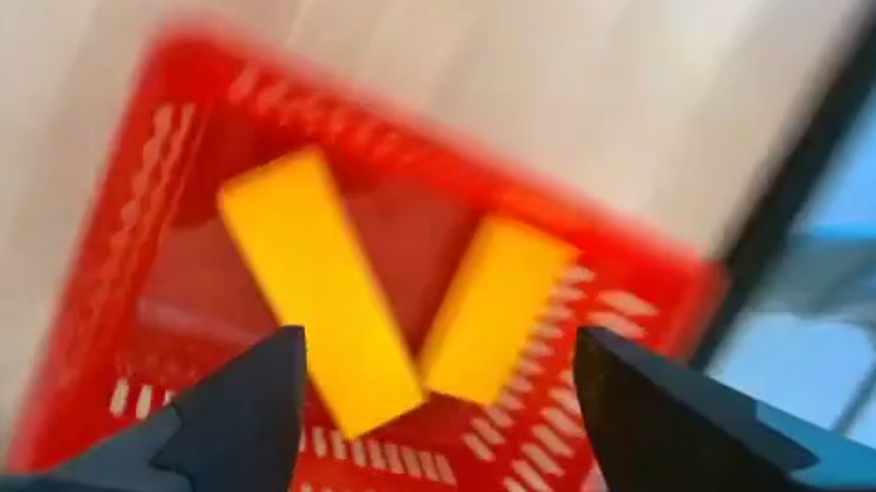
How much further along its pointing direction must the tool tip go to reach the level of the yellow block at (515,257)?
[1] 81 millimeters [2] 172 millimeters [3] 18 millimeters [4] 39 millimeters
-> 1
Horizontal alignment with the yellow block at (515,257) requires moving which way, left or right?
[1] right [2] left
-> 1
